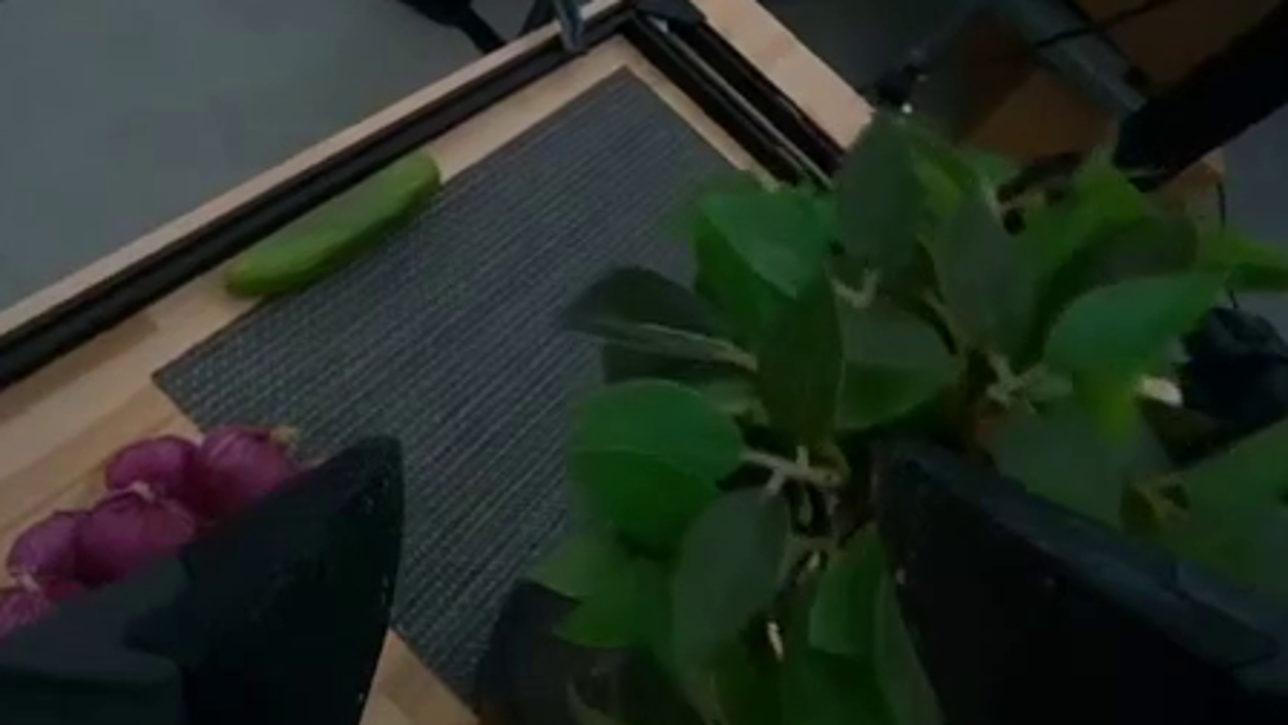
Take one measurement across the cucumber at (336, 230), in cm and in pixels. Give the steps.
True span ≈ 16.2 cm
Opposite edges: (233, 293), (438, 170)
Span in the image = sqrt((438 - 233)^2 + (293 - 170)^2) = 239 px
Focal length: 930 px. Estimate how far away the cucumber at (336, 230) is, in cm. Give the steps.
Distance = focal length * true span / span in the image = 930 * 16.2 / 239 = 63.0 cm
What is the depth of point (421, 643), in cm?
50.7
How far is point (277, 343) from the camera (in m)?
0.56
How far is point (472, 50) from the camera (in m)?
2.04
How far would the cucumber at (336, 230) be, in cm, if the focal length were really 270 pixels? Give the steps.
Distance = focal length * true span / span in the image = 270 * 16.2 / 239 = 18.3 cm
